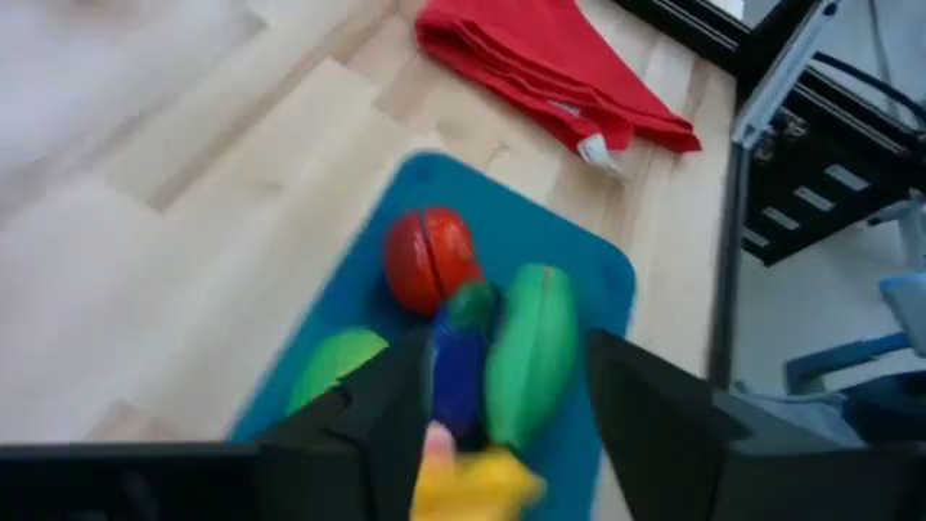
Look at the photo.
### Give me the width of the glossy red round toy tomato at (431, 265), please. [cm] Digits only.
4.7

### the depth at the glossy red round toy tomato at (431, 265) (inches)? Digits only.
8.6

